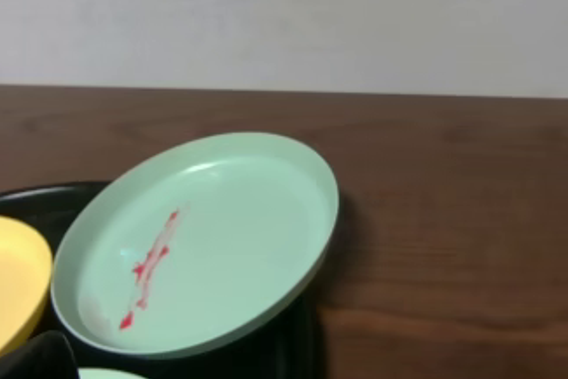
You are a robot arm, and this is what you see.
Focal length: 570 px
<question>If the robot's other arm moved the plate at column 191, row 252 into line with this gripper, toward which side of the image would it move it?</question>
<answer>right</answer>
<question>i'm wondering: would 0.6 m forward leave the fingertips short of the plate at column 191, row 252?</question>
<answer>no</answer>
